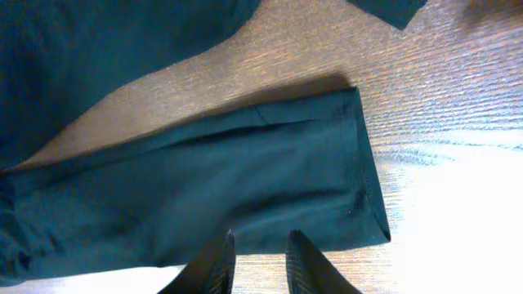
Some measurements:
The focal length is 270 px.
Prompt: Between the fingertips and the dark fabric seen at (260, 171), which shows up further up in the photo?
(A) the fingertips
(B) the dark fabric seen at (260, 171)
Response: (B) the dark fabric seen at (260, 171)

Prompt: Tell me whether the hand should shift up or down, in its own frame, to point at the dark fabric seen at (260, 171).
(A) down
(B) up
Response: (A) down

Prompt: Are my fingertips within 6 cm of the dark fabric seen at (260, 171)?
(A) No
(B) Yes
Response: (A) No

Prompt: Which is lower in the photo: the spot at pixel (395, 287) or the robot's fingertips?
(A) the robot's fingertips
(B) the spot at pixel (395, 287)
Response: (B) the spot at pixel (395, 287)

